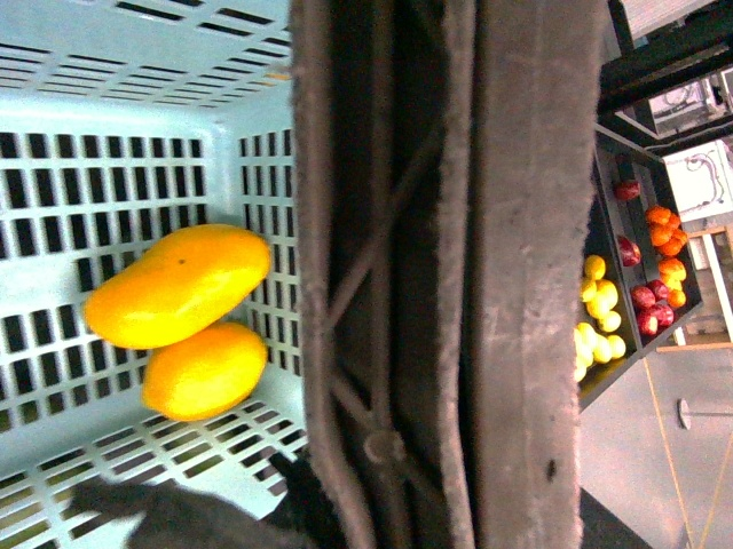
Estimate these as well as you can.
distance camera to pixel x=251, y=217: 320 millimetres
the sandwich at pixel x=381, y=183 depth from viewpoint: not in view
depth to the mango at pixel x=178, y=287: 263 millimetres
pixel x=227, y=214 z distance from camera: 326 millimetres
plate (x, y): not in view
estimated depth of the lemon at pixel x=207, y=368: 289 millimetres
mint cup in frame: no
